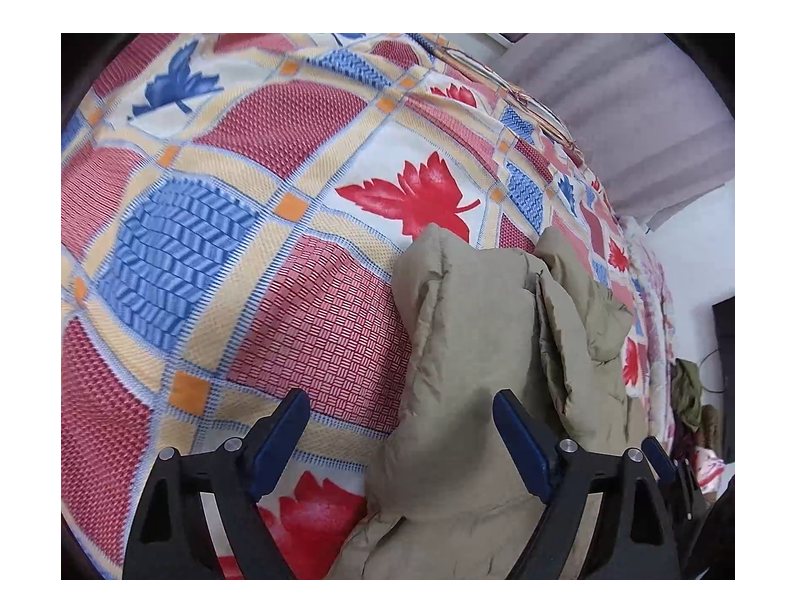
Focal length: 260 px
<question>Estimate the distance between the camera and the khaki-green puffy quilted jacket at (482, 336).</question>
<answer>0.145 meters</answer>
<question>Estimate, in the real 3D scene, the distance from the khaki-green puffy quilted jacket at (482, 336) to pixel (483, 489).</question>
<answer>0.090 meters</answer>
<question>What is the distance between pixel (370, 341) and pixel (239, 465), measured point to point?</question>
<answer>0.100 meters</answer>
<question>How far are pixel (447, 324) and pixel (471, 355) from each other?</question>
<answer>0.023 meters</answer>
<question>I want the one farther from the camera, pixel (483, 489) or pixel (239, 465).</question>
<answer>pixel (483, 489)</answer>
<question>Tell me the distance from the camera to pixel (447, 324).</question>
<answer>0.135 meters</answer>
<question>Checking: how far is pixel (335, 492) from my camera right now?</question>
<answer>0.117 meters</answer>
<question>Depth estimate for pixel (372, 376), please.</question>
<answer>0.146 meters</answer>
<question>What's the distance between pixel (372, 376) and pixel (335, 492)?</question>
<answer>0.071 meters</answer>
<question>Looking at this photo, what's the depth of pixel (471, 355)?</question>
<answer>0.138 meters</answer>
